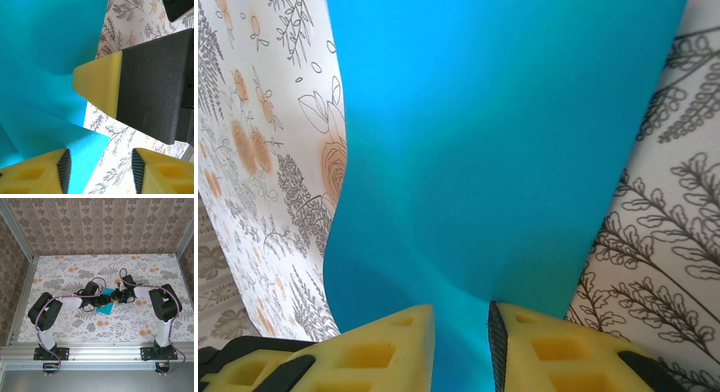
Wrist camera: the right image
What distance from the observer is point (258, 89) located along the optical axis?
17.1 cm

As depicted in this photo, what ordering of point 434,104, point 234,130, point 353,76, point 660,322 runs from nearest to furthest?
point 660,322
point 434,104
point 353,76
point 234,130

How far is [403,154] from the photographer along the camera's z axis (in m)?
0.098

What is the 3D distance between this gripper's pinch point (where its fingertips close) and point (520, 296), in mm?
20

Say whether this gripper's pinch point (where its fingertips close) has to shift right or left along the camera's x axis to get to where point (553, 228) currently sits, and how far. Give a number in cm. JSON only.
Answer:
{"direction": "right", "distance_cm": 1.9}

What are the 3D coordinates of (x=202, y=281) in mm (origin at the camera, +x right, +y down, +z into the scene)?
(-485, 162, 590)

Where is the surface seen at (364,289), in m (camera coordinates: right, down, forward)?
(-0.041, 0.040, 0.134)

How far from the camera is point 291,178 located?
0.585 feet

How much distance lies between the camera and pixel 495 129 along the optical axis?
72 millimetres

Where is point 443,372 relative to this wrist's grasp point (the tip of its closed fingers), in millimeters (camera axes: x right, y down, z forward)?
(-8, 32, 28)

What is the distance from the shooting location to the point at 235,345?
0.419ft

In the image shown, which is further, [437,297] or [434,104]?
[437,297]

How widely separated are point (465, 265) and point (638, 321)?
0.154 feet

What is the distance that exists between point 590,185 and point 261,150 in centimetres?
20.9

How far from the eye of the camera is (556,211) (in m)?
0.068

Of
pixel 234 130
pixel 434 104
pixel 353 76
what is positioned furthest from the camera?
pixel 234 130

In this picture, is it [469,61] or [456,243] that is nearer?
[469,61]

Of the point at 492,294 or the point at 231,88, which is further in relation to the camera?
the point at 231,88

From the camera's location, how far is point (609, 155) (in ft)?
0.185

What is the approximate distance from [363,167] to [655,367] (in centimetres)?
10.0

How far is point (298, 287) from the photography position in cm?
24.8

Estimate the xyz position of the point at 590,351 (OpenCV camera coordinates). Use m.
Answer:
(0.026, 0.031, 0.063)

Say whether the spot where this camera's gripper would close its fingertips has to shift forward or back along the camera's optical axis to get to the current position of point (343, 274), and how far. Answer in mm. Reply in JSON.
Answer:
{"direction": "forward", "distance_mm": 44}

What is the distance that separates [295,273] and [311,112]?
0.153 meters

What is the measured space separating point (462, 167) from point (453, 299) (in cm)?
4.7

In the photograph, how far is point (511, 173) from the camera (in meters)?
0.073

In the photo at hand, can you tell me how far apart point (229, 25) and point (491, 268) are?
0.627 ft
